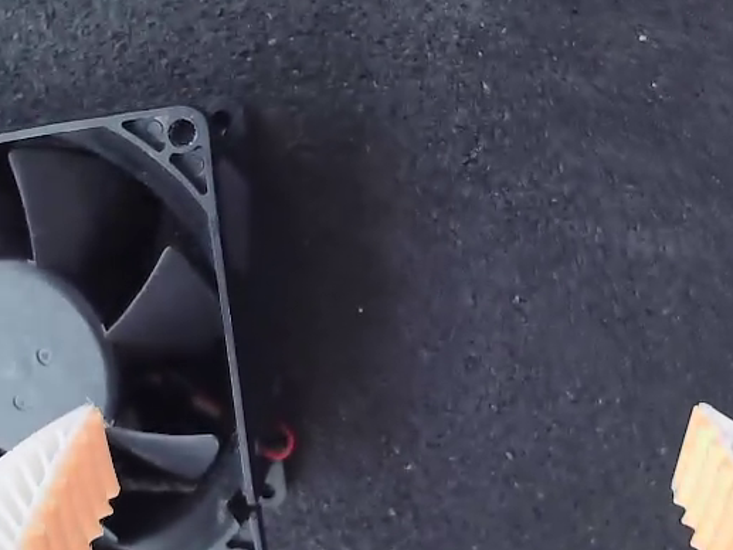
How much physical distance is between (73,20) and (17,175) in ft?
0.142

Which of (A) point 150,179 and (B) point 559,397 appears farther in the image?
(B) point 559,397

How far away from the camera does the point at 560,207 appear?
156 millimetres

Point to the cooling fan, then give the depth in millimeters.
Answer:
(63, 348), 135 millimeters

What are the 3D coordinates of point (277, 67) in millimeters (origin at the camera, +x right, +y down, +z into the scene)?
(-18, -42, 152)

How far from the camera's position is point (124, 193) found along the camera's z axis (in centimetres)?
13.8

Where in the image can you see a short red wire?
(285, 447)

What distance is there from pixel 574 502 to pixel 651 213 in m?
0.070

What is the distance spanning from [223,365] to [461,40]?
0.257 feet

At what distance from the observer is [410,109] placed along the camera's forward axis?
15.3cm

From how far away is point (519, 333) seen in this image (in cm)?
16.3

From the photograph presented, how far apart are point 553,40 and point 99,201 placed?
0.093 meters

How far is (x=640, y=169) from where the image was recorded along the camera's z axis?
0.499ft

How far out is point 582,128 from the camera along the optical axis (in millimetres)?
151

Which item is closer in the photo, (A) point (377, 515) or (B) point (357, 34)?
(B) point (357, 34)

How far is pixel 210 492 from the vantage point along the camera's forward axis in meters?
0.144

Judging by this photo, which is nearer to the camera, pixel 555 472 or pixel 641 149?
pixel 641 149

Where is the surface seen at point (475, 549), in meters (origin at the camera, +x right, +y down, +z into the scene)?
(0.026, 0.066, 0.178)

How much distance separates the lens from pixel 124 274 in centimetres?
14.1
